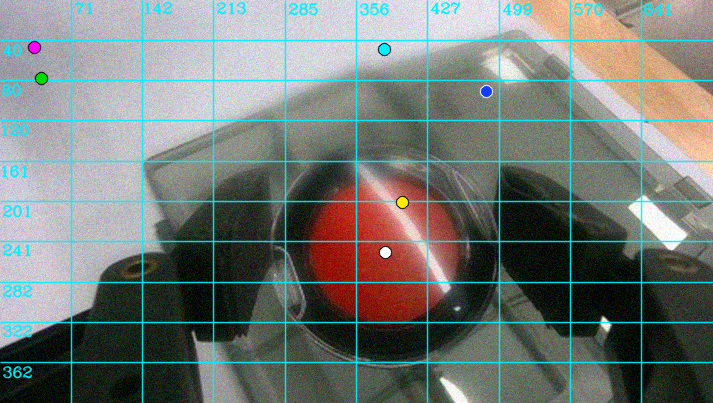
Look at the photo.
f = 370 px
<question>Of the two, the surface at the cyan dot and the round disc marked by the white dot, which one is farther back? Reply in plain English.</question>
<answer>The surface at the cyan dot sits farther back.</answer>
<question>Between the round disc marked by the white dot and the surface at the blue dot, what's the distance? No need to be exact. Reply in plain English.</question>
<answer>That's roughly 8 in.</answer>
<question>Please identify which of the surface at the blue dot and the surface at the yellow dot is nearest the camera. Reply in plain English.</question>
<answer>That would be the surface at the yellow dot.</answer>
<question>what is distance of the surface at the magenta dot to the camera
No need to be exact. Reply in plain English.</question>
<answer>Approximately 10 in.</answer>
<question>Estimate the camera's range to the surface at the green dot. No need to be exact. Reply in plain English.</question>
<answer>I'd estimate 9 in.</answer>
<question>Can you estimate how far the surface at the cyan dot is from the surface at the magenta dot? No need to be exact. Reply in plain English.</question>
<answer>Roughly 10 in.</answer>
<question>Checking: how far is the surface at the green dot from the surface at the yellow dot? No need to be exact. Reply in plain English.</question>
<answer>It's about 11 in.</answer>
